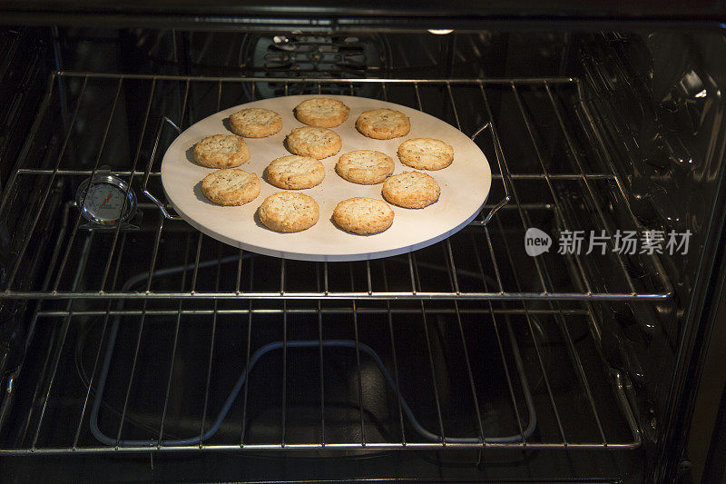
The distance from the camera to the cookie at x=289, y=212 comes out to 3.8 feet.
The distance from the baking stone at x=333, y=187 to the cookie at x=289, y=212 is 0.3 feet.
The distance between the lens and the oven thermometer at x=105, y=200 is 4.4 feet.
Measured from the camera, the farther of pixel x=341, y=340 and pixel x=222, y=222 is pixel x=341, y=340.
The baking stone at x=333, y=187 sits 4.1 feet from the camera.
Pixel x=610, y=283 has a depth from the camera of 4.3 feet.
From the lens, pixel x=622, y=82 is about 4.0 feet away.
